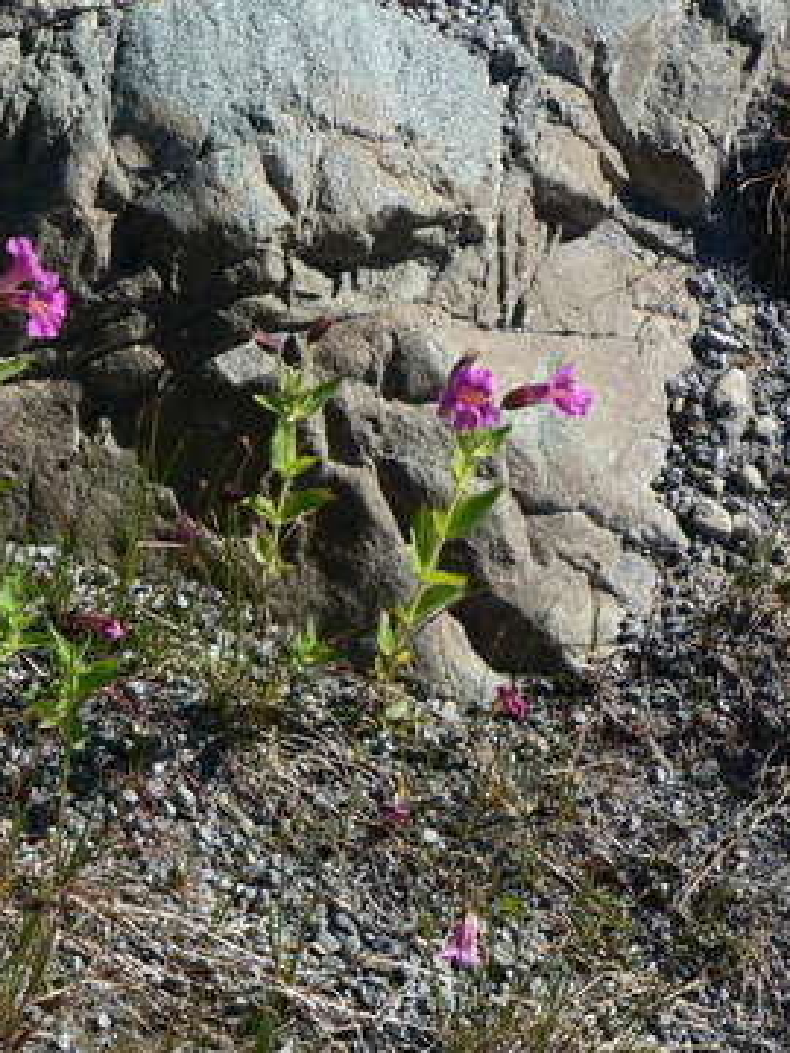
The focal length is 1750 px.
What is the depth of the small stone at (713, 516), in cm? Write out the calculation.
Edge pixels: (688, 508), (733, 530)
Physical span ≈ 13.5 cm
Apparent span = √((733 - 688)² + (530 - 508)²) = 50 px
Depth = focal length · physical span / apparent span = 1750 · 13.5 / 50 = 472.5 cm
